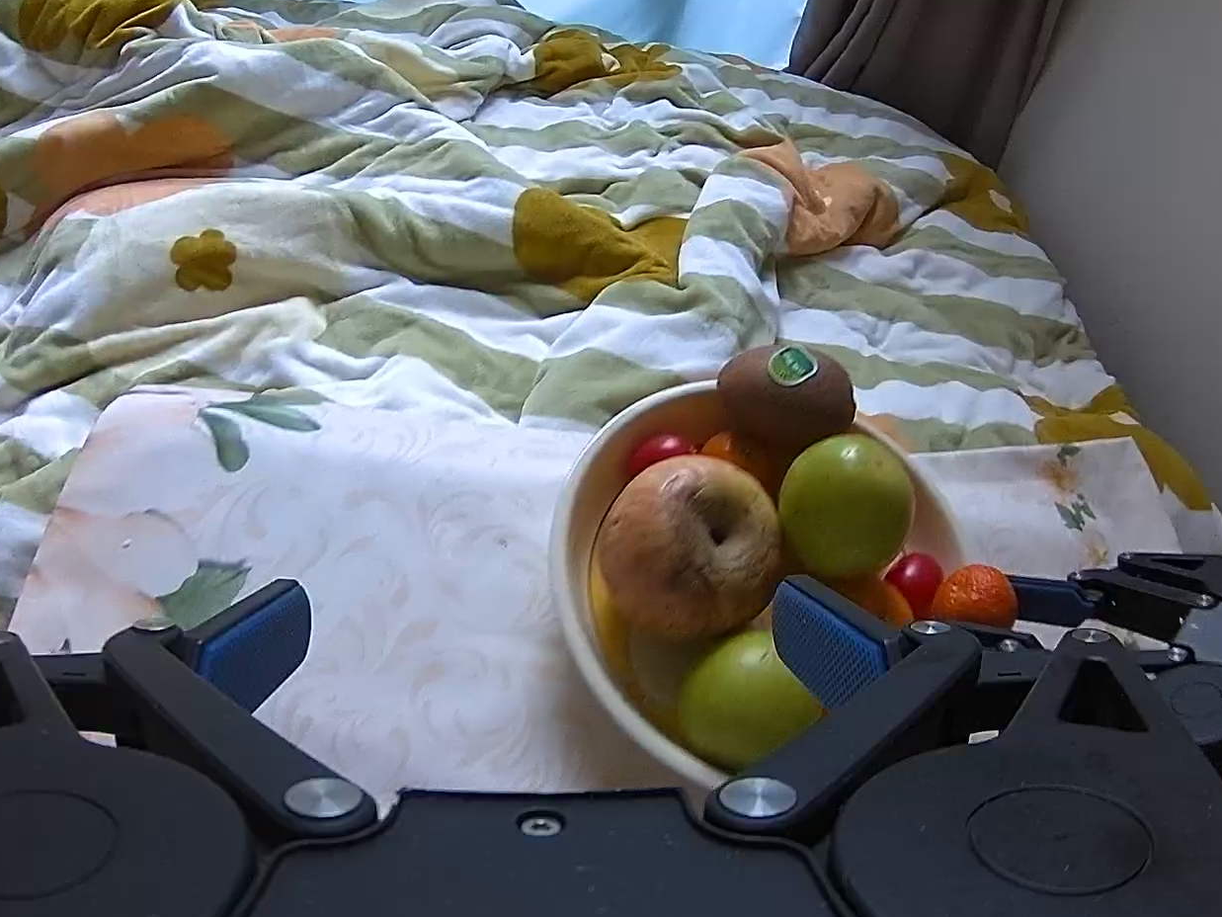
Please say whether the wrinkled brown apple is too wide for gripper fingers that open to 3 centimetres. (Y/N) Y
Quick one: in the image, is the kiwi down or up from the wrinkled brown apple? up
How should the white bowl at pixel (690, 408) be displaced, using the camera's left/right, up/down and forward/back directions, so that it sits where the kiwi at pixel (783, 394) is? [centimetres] right 3.2 centimetres, up 0.5 centimetres, back 3.8 centimetres
